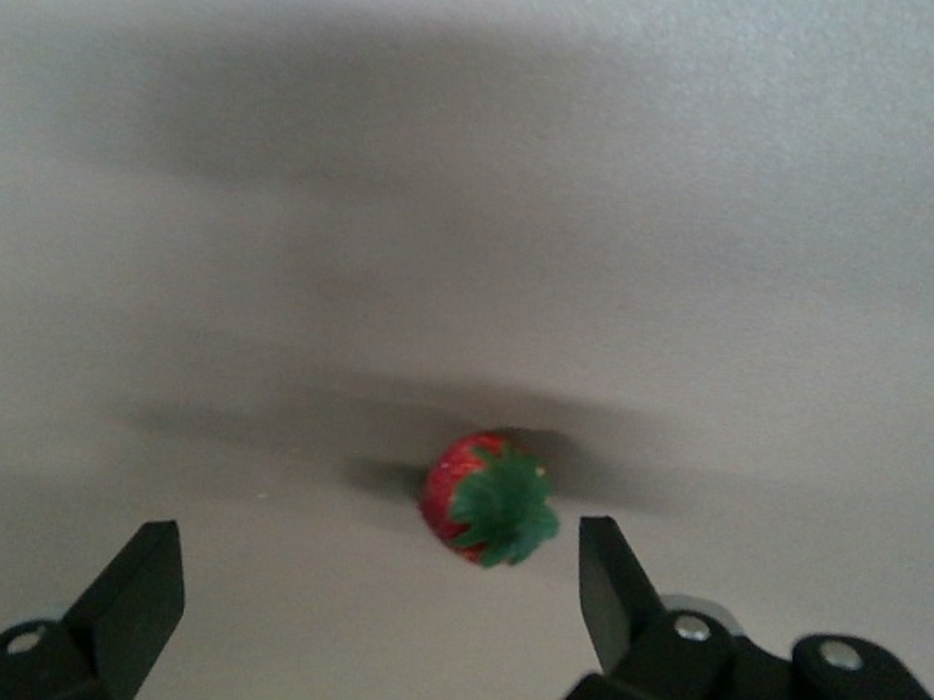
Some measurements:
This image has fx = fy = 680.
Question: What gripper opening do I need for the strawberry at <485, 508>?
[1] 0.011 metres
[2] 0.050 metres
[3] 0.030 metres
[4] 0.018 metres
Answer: [3]

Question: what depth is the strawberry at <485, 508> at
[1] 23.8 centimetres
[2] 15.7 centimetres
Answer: [2]

